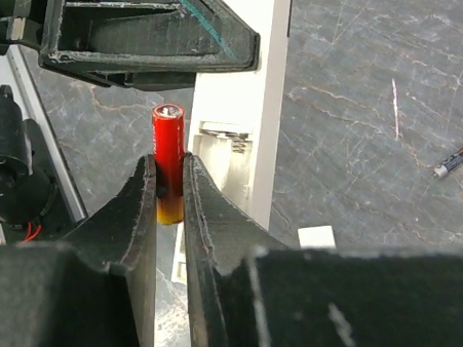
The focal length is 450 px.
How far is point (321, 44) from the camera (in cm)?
48.6
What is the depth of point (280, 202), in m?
0.406
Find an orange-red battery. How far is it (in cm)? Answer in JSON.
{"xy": [168, 144], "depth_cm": 13.8}
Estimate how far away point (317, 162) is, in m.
0.417
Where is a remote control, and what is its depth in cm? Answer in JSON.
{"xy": [251, 21], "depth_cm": 16.4}
